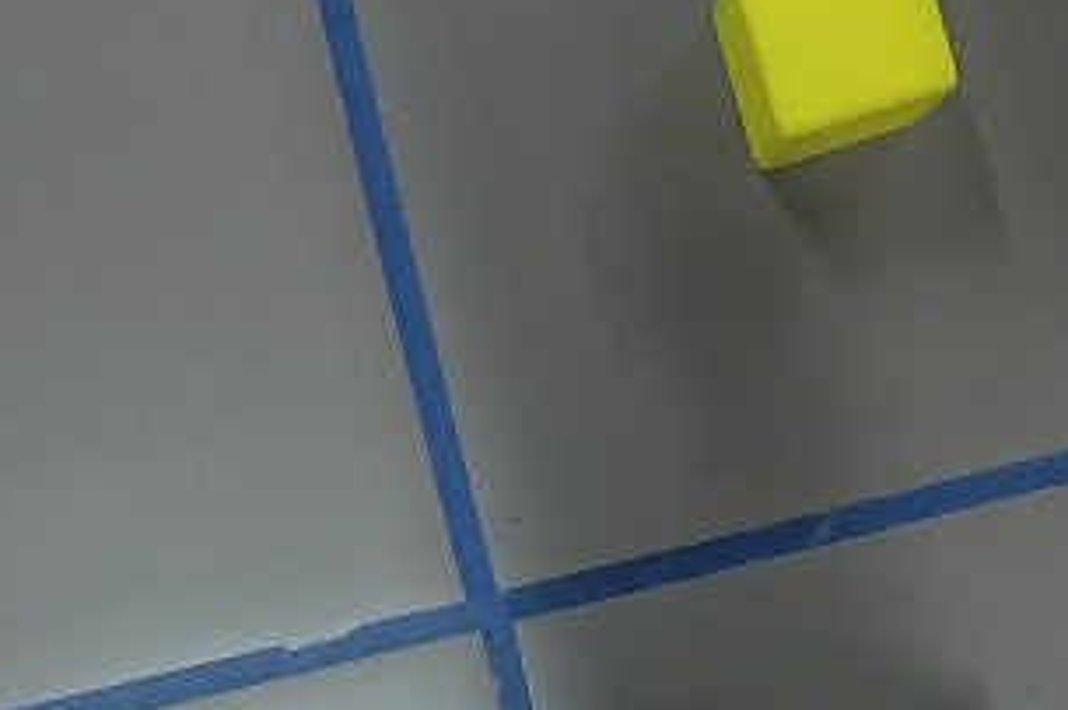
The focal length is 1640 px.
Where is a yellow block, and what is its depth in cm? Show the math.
Pixel: (831, 26)
Opposite edges: (730, 70), (937, 5)
Size in the image = sqrt((937 - 730)**2 + (70 - 5)**2) = 217 px
True size ~ 5.7 cm
Distance = focal length * true size / size in the image = 1640 * 5.7 / 217 = 43.1 cm
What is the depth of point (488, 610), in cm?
49.3
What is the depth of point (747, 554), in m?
0.490
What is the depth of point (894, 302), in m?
0.480
